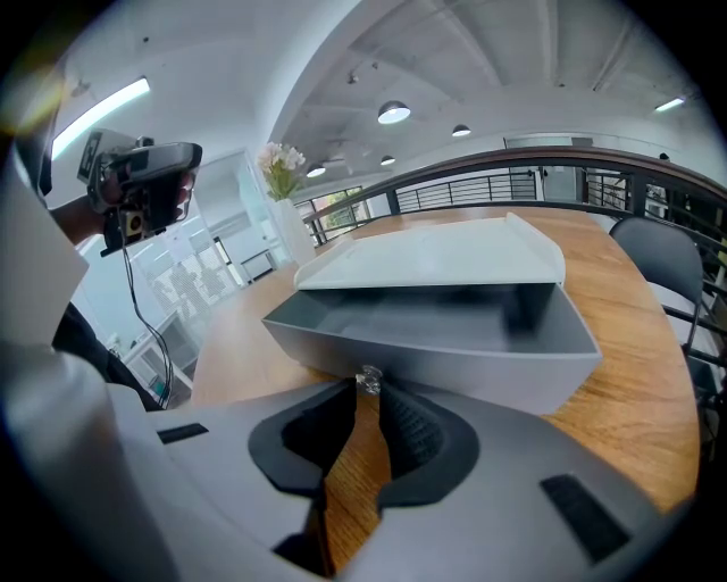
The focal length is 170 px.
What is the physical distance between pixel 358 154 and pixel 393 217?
561.5 cm

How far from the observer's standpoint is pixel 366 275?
0.494ft

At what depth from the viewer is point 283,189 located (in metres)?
0.394

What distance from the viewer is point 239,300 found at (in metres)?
0.541

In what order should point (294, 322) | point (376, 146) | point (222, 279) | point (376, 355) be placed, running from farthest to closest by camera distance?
point (376, 146) > point (222, 279) > point (294, 322) > point (376, 355)

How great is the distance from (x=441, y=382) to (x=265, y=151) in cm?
54.6

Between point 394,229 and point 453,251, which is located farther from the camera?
point 394,229

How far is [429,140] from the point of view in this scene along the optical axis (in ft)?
14.278

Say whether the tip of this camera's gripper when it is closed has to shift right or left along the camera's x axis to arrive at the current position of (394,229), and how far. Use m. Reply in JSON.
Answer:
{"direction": "right", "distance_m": 0.127}

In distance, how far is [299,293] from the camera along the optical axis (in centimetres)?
18.8

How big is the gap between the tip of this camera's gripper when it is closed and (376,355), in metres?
0.018

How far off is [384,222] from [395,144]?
6.115 m

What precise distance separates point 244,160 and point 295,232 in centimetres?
301.6

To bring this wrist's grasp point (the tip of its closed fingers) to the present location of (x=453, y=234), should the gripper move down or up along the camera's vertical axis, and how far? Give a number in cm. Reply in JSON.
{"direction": "up", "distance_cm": 11.2}

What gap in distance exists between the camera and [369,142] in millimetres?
4528

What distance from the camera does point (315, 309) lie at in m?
0.203

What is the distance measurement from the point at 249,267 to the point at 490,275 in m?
5.355

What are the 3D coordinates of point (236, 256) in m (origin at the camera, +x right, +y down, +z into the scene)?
(-3.334, -0.924, 3.782)

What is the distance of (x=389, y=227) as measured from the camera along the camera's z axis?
0.731 metres

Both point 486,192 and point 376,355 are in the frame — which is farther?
point 486,192

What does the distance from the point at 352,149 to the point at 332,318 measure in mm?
6310

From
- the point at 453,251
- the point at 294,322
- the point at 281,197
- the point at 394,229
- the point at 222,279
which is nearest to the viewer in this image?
the point at 453,251

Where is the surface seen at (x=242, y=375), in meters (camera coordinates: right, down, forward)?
(-0.185, 0.126, 0.211)

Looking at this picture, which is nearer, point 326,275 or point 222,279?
point 326,275

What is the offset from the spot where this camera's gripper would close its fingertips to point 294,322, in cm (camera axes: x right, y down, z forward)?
(-7.0, -2.0, 7.1)

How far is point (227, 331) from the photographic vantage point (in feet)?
1.182

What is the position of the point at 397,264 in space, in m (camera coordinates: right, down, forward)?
(0.028, -0.025, 0.150)
